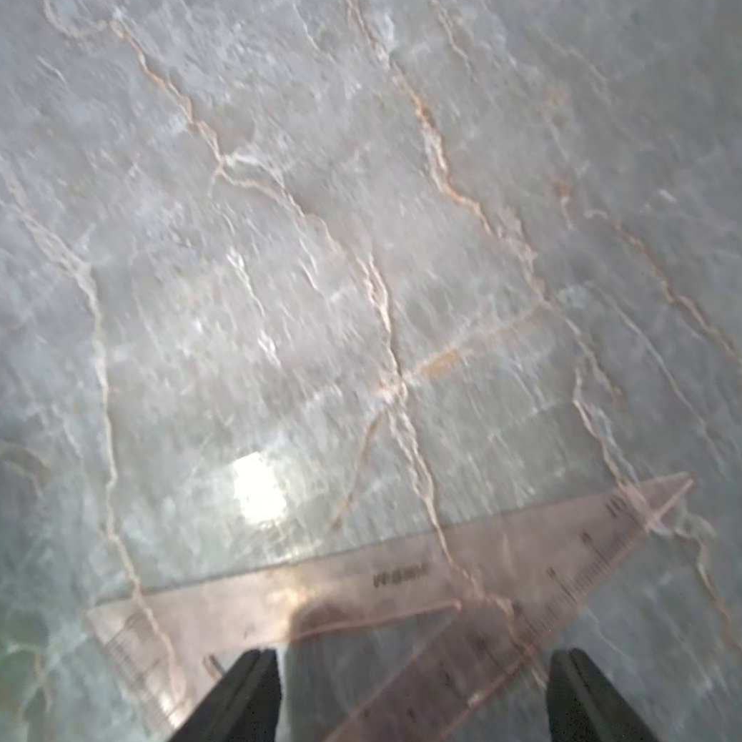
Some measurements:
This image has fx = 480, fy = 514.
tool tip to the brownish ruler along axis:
14 millimeters
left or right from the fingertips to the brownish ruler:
Right
